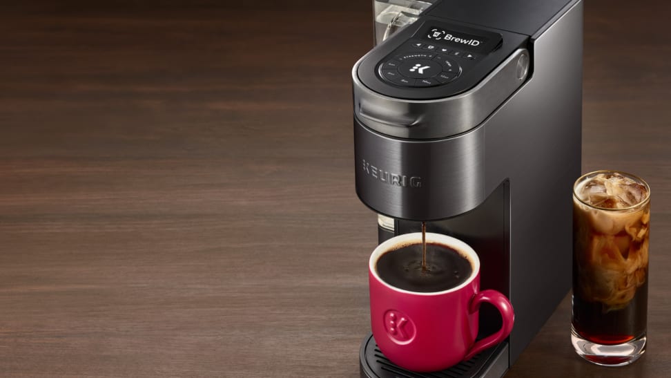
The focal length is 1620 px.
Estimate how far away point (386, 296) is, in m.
1.30
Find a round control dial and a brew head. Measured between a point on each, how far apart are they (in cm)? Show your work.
Round control dial: pixel (420, 70), depth ≈ 123.5 cm
Brew head: pixel (419, 173), depth ≈ 122.5 cm
Gap in the image plane ≈ 7.9 cm
Depth gap = 123.5 − 122.5 = 1.0 cm
Total distance = √(gap in the image plane² + depth gap²) = √(7.9² + 1.0²) = 8.0 cm
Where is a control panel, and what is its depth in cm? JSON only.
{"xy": [436, 55], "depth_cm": 125.4}
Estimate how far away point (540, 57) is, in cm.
129.7
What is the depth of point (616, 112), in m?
1.75
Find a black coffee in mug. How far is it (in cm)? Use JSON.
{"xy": [420, 277], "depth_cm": 132.3}
